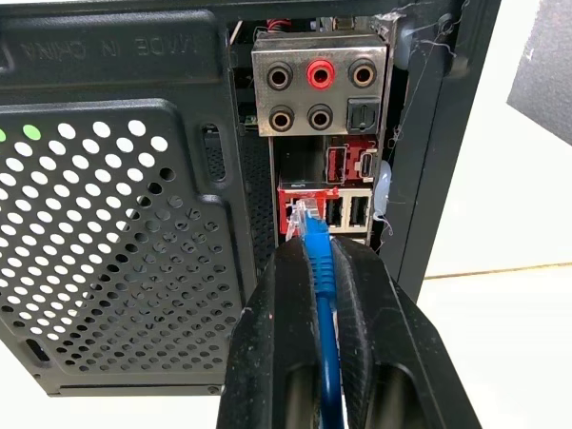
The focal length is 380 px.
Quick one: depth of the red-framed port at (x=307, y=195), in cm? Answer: 12.9 cm
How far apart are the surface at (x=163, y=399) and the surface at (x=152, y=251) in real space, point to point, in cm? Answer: 10.9 cm
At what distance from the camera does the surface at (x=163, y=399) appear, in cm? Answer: 20.3 cm
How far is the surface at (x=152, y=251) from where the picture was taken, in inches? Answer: 5.5 in
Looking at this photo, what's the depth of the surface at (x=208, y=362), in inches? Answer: 7.3 in
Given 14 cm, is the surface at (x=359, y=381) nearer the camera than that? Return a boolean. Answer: true
